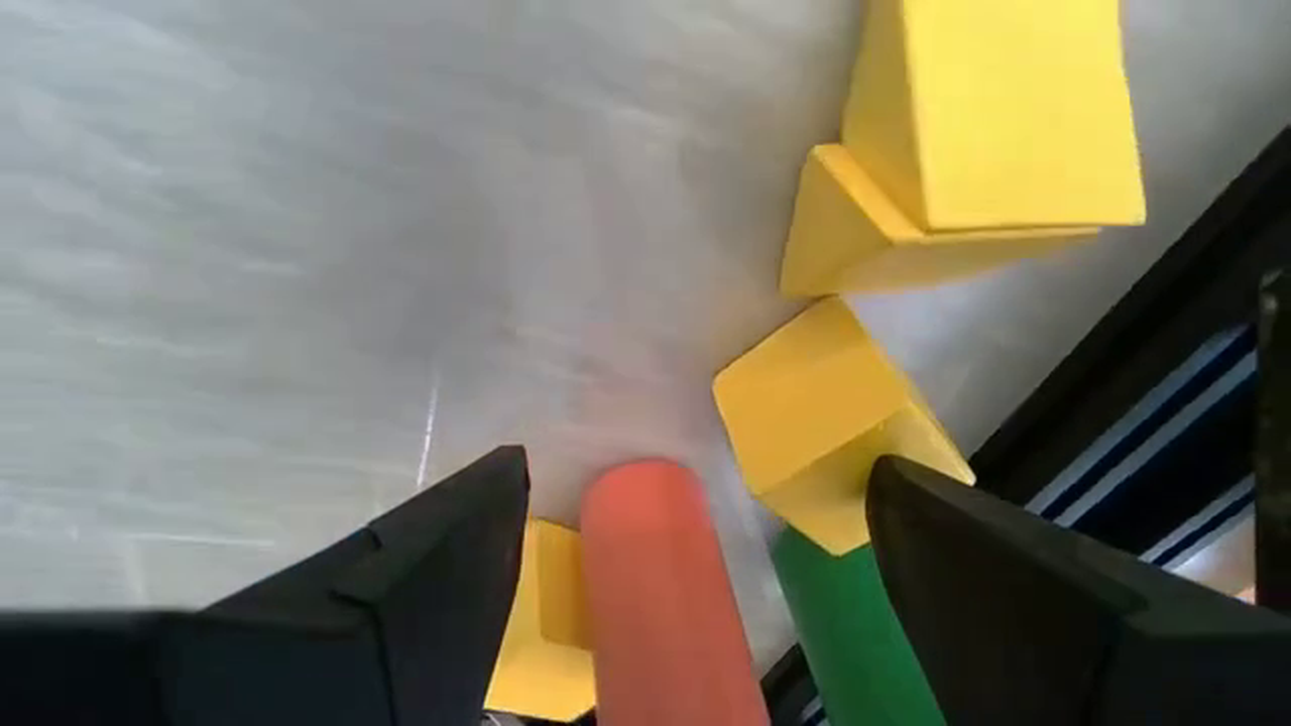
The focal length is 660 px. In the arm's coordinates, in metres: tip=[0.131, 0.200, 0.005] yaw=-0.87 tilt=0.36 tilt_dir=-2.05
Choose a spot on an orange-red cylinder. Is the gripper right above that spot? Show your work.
Orange-red cylinder: pixel (652, 573)
Spot straight below the gripper: (689, 414)
Gap right in the picture ~ -0.010 m
Gap up in the picture ~ -0.016 m
Picture right, in the arm's axes = (cos(yaw), sin(yaw)) = (cos(-0.87), sin(-0.87)) = (0.645, -0.764)
Picture up, in the arm's axes = (-sin(yaw), cos(yaw)) = (0.764, 0.645)
Move = gap right * picture right + gap up * picture up = -0.010 * (0.645, -0.764) + (-0.016) * (0.764, 0.645) = (-0.019, -0.003) m
Target = tip + move = (0.131, 0.200) + (-0.019, -0.003) = (0.112, 0.197) m
Length of the move = sqrt((-0.019)**2 + (-0.003)**2) = 0.019 m
Lined up (within 0.02 m)? 0.019 < 0.02, so yes
